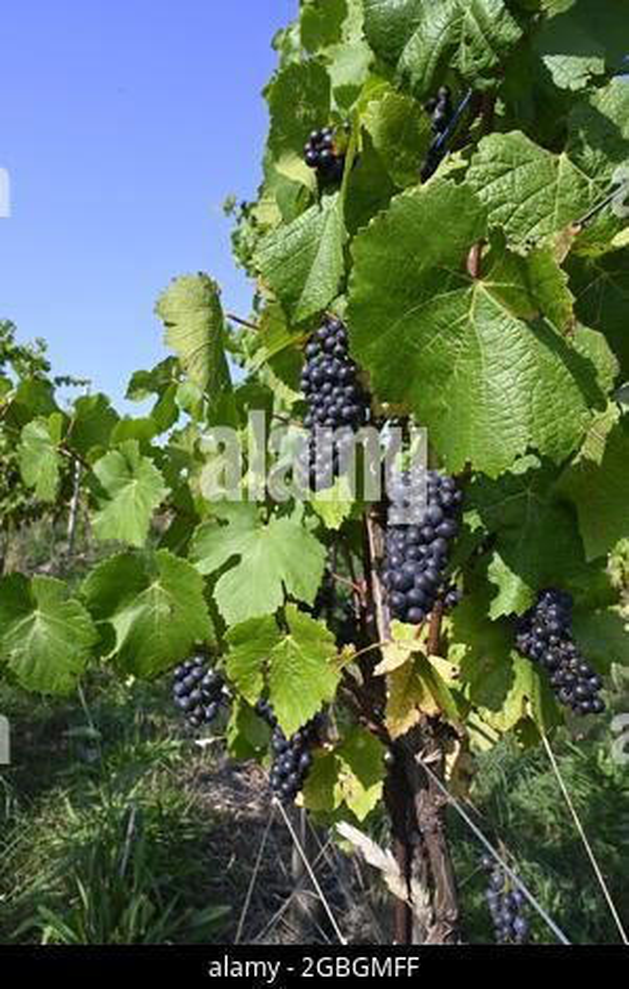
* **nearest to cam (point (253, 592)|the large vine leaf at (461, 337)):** the large vine leaf at (461, 337)
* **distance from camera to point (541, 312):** 89.5 centimetres
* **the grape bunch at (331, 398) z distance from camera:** 104.3 centimetres
